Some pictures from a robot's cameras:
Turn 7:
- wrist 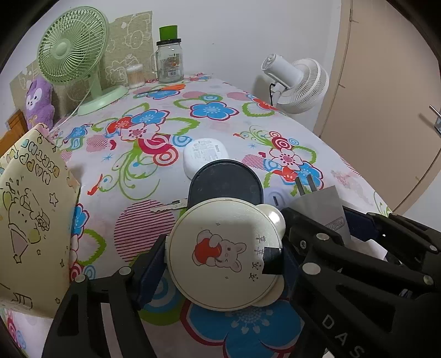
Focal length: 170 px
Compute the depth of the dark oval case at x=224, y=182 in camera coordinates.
~12.6 cm
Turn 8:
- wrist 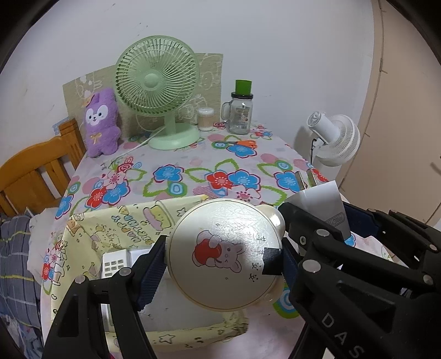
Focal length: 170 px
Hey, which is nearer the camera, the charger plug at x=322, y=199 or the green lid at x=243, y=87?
the charger plug
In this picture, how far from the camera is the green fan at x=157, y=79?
~29.2 cm
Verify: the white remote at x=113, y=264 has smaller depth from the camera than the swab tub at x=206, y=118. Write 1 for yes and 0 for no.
1
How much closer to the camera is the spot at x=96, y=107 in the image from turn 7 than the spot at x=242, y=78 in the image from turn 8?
23.2 cm
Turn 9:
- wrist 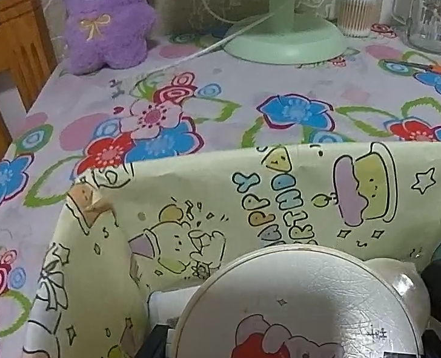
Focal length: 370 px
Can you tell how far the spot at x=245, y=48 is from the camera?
~46.9 cm
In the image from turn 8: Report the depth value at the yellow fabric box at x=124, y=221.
~18.3 cm
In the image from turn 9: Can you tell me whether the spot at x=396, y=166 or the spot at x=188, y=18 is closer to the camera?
the spot at x=396, y=166
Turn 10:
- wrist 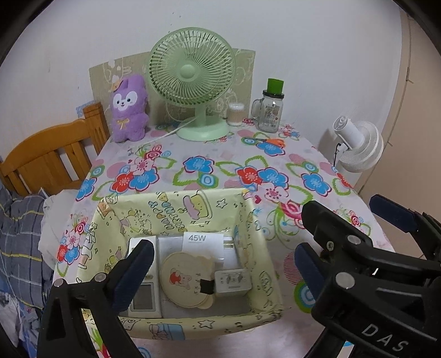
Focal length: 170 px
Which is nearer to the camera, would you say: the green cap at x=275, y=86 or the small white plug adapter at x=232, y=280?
the small white plug adapter
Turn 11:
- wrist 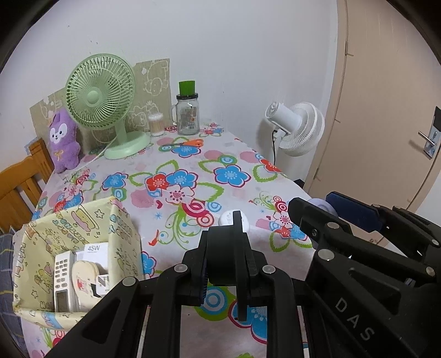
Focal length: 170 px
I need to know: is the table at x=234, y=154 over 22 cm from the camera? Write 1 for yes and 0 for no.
1
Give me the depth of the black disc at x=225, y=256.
~8.8 cm
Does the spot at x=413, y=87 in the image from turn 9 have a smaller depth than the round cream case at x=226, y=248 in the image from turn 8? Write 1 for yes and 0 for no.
0
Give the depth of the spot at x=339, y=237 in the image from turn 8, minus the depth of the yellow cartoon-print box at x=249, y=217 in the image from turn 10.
-11.6 cm
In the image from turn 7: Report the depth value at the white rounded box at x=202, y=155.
~15.6 cm
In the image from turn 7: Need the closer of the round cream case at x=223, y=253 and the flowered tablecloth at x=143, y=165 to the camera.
the round cream case
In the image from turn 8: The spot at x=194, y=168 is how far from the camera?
~40.2 cm
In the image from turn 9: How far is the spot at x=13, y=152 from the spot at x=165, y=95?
~18.4 cm
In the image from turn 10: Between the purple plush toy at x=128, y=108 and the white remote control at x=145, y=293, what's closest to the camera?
the white remote control
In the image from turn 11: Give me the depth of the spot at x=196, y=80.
~55.8 cm
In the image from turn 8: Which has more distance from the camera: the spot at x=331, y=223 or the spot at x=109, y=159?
the spot at x=109, y=159
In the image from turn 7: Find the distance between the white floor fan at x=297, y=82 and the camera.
~52.5 cm
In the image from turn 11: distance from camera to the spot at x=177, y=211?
~29.8 cm
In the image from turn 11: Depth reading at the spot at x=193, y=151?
~45.9 cm
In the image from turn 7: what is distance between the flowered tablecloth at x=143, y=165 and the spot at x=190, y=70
~54.7 cm
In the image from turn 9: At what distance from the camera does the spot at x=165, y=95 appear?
~40.9 cm
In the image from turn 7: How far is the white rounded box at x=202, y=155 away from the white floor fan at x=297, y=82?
~63.6 cm
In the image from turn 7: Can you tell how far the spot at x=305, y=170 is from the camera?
~17.8 cm
